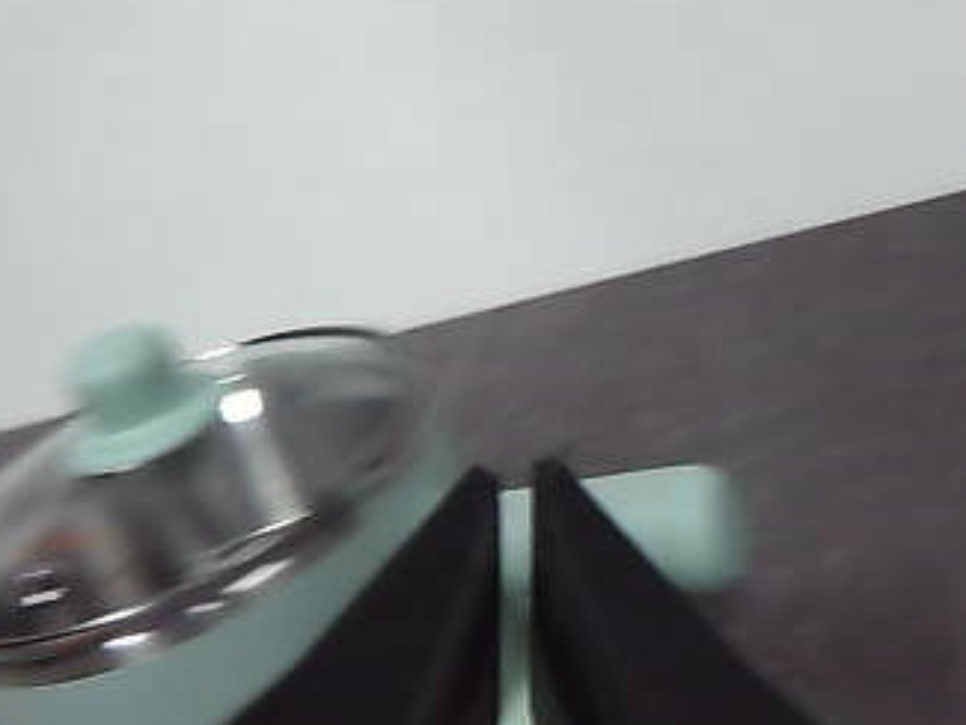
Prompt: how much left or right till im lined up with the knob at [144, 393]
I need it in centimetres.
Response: Maybe 10.2 cm to the left.

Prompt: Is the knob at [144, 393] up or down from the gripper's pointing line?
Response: It's down.

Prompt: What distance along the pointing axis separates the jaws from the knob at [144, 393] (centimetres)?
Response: Roughly 22.5 cm ahead of the tips.

